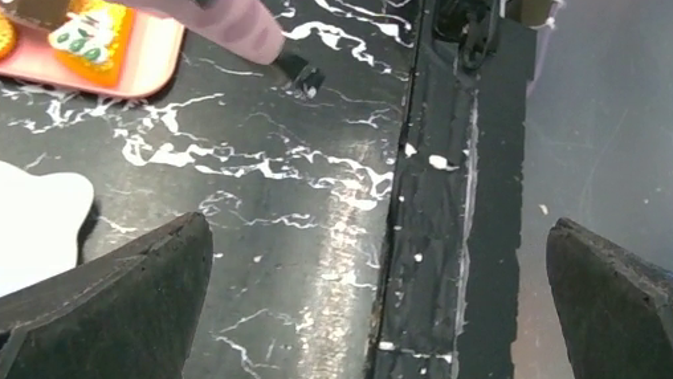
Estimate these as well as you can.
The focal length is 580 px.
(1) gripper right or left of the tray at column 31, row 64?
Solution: right
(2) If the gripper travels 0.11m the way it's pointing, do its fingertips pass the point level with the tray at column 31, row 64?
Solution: no
